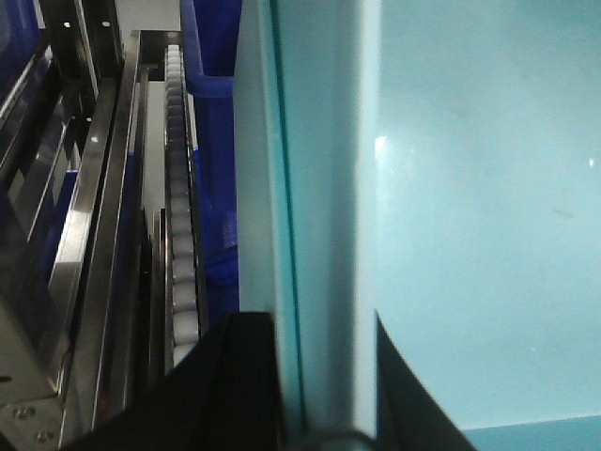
| deeper object, the pale blue bin at 469,206 vs the roller track at 183,235 | The roller track. |
| depth of the surface at 316,104 | 8.5 cm. |
| range the roller track at 183,235 to the pale blue bin at 469,206 | 37.7 cm. |
| the surface at 404,154 depth from viewpoint | 20.1 cm. |
| the surface at 425,235 distance from lens | 20.0 cm. |
| line length the surface at 590,162 to the surface at 54,374 | 36.7 cm. |
| depth at the surface at 590,162 | 21.5 cm. |
| farther object (the surface at 305,236 | the surface at 54,374) | The surface at 54,374. |
